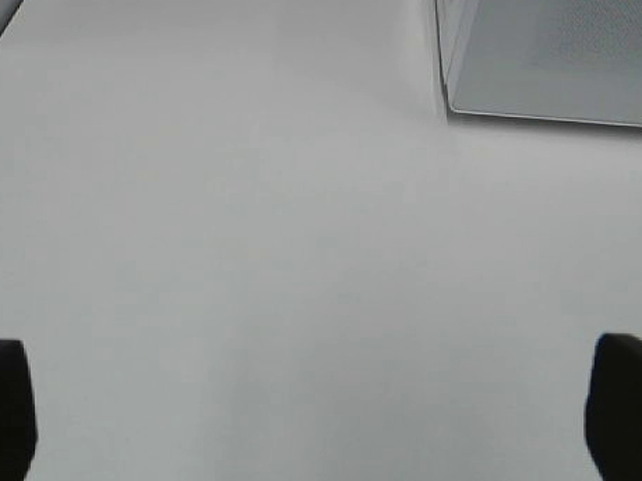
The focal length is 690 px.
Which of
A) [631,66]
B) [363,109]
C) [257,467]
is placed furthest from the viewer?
[363,109]

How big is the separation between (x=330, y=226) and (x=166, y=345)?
0.131 meters

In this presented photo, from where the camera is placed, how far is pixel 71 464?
1.167ft

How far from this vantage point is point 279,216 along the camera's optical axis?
0.461 metres

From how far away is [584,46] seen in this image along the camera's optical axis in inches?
17.97

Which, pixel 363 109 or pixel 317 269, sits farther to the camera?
pixel 363 109

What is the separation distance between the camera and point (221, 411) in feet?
1.232

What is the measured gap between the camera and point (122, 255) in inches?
17.19

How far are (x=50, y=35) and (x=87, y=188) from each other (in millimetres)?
184

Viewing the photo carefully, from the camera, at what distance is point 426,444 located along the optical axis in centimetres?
37.0

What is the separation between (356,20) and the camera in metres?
0.601

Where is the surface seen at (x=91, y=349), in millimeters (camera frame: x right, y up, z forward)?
(-130, -62, 395)

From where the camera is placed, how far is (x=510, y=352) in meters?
0.406

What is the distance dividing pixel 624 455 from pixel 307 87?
1.517 ft

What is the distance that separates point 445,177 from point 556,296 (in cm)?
11.3

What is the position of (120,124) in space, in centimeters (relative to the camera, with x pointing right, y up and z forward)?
(-14.9, 8.6, 51.0)

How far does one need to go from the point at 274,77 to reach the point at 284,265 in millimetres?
186

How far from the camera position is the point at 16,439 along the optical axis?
114 millimetres

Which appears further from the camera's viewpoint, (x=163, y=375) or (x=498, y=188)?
(x=498, y=188)

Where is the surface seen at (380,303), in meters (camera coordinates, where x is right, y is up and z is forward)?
(0.036, -0.038, 0.422)

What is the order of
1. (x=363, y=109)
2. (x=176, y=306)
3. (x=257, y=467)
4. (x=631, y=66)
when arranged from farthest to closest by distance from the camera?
1. (x=363, y=109)
2. (x=631, y=66)
3. (x=176, y=306)
4. (x=257, y=467)

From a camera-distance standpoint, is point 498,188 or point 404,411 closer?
point 404,411

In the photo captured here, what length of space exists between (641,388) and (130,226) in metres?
0.387
